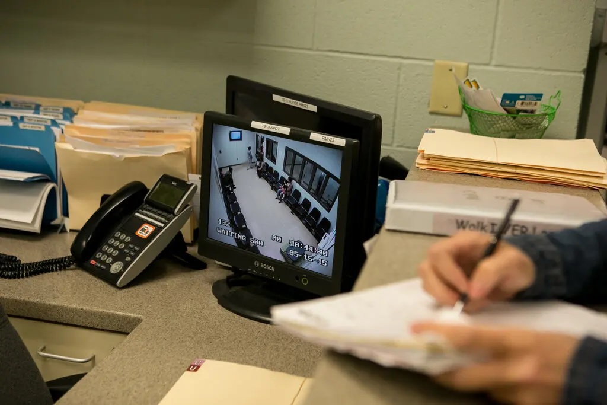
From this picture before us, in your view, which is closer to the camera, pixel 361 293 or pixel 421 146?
pixel 361 293

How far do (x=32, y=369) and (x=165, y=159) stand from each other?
2.07 ft

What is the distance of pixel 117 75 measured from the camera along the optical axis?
2.04 metres

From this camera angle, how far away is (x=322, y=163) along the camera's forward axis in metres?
1.28

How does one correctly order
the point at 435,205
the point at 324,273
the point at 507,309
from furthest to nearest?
1. the point at 324,273
2. the point at 435,205
3. the point at 507,309

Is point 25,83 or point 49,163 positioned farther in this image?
point 25,83

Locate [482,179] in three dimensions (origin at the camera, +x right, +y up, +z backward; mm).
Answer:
(340, 43, -1239)

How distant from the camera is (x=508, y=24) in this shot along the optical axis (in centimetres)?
174

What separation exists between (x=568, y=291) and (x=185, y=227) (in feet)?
3.88

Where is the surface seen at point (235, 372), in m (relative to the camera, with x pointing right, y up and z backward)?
(-0.12, -0.30, -1.17)

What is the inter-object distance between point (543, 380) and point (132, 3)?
177 cm

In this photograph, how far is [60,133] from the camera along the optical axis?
1759 millimetres

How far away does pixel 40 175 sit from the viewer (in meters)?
1.73

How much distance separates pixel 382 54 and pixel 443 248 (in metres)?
1.23

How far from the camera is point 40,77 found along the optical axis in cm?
210

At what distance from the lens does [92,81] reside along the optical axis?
207 centimetres

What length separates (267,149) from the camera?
1360mm

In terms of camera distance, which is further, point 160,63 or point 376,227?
point 160,63

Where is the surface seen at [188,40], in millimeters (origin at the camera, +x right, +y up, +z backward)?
(-347, 488, -1968)

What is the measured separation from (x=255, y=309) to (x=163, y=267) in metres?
0.34

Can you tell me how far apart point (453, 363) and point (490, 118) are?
1.04 meters

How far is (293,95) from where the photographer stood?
142 cm

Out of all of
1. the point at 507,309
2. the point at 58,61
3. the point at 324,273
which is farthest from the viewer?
the point at 58,61
